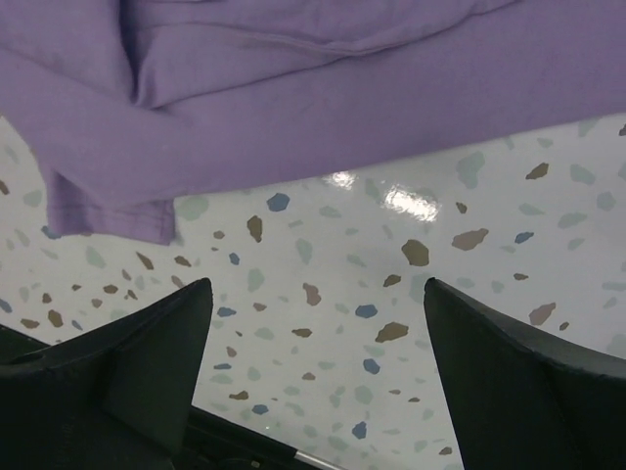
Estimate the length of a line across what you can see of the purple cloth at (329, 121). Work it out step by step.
Real size ≈ 35.0 cm
Edges: (11, 121), (565, 121)
Size in pixels = 565 - 11 = 554 px
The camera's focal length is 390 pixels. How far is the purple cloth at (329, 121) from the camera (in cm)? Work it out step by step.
Distance from the camera = focal length × real size / size in pixels = 390 × 35.0 / 554 = 24.6 cm
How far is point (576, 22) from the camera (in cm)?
18.6
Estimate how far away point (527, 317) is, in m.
0.26
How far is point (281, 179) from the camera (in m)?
0.25
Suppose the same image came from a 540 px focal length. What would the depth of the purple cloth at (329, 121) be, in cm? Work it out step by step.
Distance from the camera = focal length × real size / size in pixels = 540 × 35.0 / 554 = 34.1 cm
